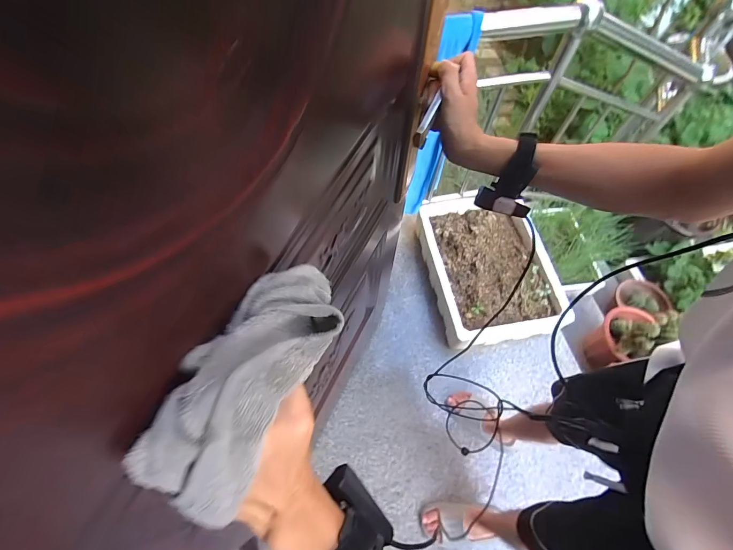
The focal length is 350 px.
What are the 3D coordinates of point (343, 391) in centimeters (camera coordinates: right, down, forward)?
(-8.2, 42.1, 127.6)

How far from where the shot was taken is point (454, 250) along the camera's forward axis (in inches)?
55.60

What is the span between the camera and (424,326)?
1.391 meters

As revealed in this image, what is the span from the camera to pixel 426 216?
4.906 ft

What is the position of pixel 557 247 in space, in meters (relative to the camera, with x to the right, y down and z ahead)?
(0.794, -0.112, 1.476)

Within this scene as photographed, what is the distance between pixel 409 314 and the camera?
141.9 cm

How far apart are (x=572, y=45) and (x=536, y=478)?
1.300 m

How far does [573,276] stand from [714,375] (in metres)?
1.341

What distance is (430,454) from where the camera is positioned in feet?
3.889

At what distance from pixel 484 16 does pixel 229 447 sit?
40.40 inches

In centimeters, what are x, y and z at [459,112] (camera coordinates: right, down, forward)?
(11.3, -19.7, 43.0)

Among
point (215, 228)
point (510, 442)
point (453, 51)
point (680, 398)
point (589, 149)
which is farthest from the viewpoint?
point (510, 442)

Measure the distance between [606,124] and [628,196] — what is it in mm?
1977

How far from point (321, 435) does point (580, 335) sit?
125.8 centimetres

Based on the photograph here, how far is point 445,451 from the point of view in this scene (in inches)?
46.92

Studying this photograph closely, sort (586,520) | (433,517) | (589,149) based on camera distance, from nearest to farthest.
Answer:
(589,149) < (586,520) < (433,517)

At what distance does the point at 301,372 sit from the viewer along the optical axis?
23.6 centimetres

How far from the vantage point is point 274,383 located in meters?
0.211

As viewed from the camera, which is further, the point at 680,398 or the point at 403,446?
the point at 403,446

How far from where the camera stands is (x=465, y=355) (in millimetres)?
1341

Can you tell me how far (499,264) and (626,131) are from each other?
3.433ft

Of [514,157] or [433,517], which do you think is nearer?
[514,157]

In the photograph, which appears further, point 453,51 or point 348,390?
point 348,390
